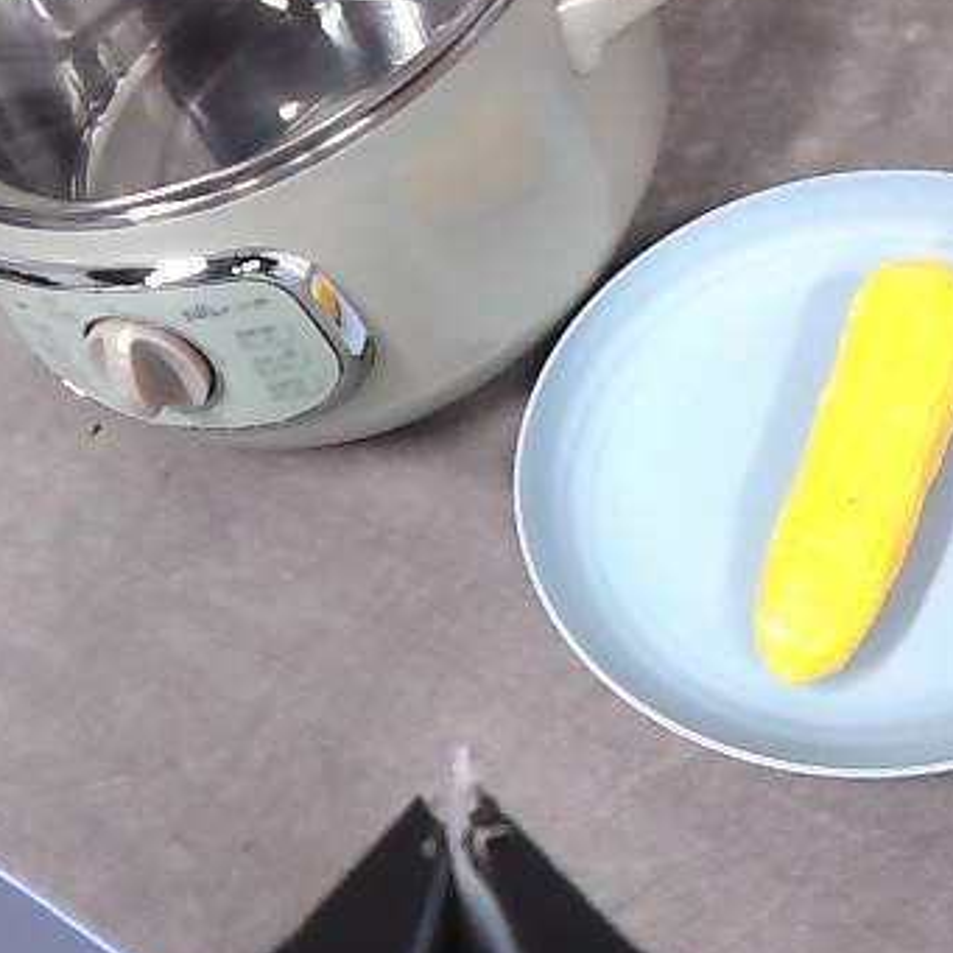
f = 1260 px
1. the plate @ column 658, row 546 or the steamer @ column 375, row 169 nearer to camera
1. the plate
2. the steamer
2.
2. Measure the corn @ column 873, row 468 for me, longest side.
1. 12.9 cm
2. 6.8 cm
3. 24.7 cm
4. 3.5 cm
1.
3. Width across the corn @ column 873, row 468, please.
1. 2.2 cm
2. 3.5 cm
2.
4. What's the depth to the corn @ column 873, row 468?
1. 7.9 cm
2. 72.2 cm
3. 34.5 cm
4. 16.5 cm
3.
